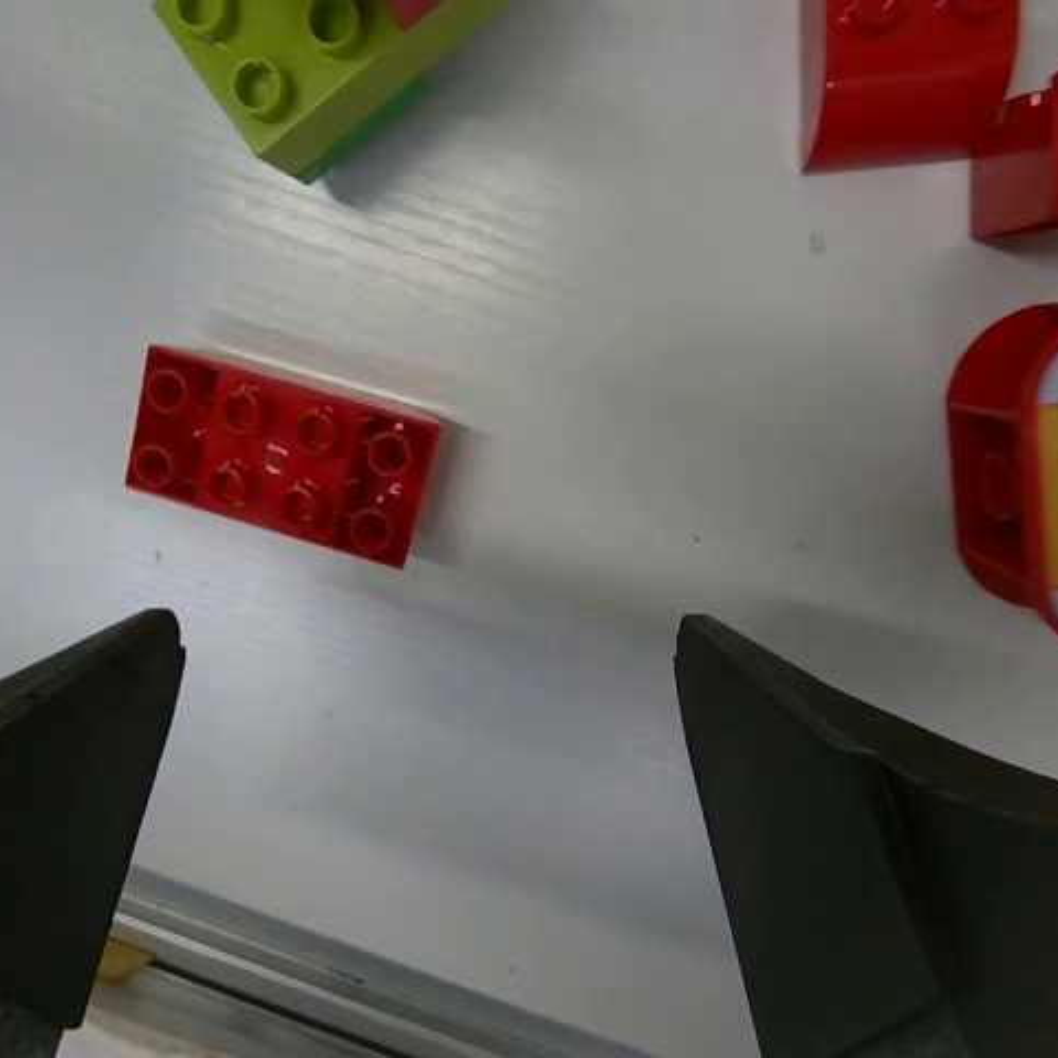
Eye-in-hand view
### Give me the width of the red lego at <274, 452>, please.
1) 5 cm 2) 3 cm
2

### Need to know how long the red lego at <274, 452> is before moving on.
1) 6 cm 2) 4 cm 3) 3 cm 4) 9 cm
1

